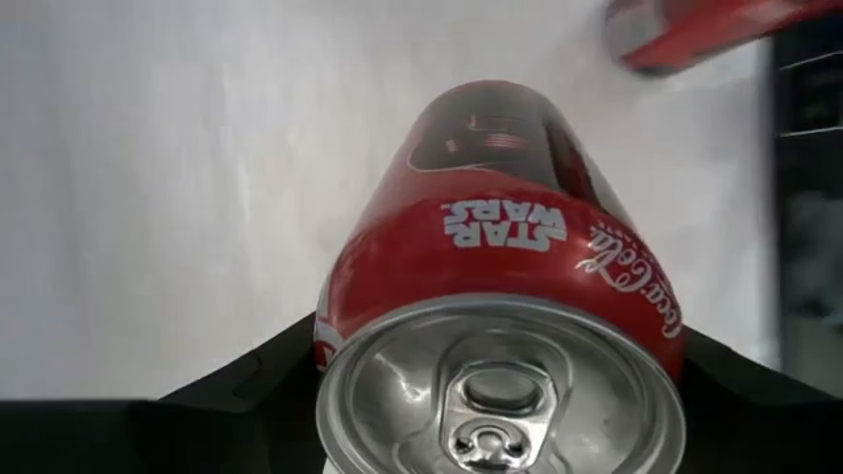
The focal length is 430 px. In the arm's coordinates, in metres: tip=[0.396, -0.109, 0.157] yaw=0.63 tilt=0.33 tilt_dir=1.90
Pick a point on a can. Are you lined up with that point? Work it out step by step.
Can: at (507, 290)
Going straight down, the gripper lands at: (464, 315)
Offset right in the picture: about -0.004 m
Offset up in the picture: about 0.014 m
Picture right, in the arm's axes = (cos(yaw), sin(yaw)) = (cos(0.63), sin(0.63)) = (0.808, 0.589)
Picture up, in the arm's axes = (-sin(yaw), cos(yaw)) = (-0.589, 0.808)
Move = offset right * picture right + offset up * picture up = -0.004 * (0.808, 0.589) + 0.014 * (-0.589, 0.808) = (-0.011, 0.009) m
New position = tip + move = (0.396, -0.109) + (-0.011, 0.009) = (0.385, -0.100) m
Length of the move = sqrt((-0.011)^2 + 0.009^2) = 0.014 m
Lined up (within 0.02 m)? 0.014 < 0.02, so yes
